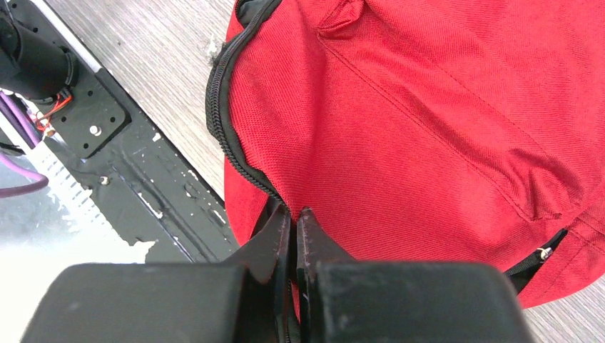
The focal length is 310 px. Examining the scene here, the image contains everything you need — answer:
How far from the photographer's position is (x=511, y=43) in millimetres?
234

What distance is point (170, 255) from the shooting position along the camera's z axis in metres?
0.312

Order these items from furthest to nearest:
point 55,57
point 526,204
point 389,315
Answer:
point 55,57
point 526,204
point 389,315

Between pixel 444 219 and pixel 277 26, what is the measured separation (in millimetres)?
179

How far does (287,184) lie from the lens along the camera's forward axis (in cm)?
14.1

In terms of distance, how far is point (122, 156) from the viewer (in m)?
0.326

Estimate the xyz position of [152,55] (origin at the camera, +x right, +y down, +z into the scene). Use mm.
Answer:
(-159, -130, 332)

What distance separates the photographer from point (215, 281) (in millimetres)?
33

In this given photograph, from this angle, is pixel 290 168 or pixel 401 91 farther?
pixel 401 91

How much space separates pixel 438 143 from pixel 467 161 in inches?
1.00

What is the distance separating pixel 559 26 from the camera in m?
0.232

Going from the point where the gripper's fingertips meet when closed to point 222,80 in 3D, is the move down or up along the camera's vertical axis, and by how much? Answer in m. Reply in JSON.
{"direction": "up", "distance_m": 0.063}

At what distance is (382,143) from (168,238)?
0.752 ft

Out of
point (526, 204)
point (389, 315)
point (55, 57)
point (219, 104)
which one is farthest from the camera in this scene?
point (55, 57)

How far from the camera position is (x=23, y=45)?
27.2 cm

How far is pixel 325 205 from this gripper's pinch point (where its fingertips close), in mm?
73

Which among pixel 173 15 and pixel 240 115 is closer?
pixel 240 115

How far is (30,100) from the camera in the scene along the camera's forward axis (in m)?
0.318

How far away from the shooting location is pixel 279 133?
0.152 m

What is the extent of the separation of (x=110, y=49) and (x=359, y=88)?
28.3 cm

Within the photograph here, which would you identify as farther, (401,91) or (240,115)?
(401,91)

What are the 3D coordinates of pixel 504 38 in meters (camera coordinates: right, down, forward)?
(0.158, -0.105, 0.235)

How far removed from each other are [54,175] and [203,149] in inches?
6.63

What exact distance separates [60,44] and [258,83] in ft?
1.027

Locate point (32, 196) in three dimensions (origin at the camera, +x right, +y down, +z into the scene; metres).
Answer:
(-0.289, 0.022, 0.331)

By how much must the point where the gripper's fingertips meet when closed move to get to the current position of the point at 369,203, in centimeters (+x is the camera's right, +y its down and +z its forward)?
(5.5, 0.2, 7.7)

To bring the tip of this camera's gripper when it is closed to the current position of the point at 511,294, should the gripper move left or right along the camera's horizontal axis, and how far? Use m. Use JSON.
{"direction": "right", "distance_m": 0.027}
